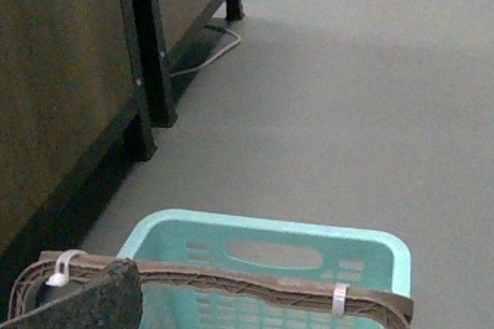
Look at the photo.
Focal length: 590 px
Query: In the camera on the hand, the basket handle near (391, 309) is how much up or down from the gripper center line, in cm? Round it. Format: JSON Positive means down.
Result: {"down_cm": 21}
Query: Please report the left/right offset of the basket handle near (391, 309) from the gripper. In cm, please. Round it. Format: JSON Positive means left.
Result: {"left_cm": -4}
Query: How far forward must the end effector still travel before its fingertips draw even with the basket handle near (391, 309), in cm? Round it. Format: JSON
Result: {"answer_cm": 21}
